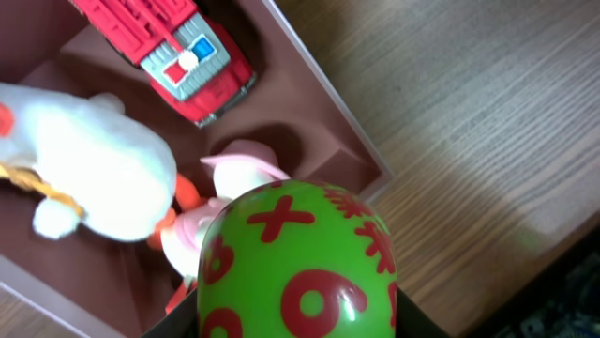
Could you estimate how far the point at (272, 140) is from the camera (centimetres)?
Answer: 25.2 cm
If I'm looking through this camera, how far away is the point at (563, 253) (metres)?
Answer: 0.361 m
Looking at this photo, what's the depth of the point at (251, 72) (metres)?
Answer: 0.201 m
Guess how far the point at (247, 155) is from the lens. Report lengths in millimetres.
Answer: 209 mm
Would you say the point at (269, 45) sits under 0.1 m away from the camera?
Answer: nope
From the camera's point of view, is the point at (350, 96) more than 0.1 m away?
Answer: yep
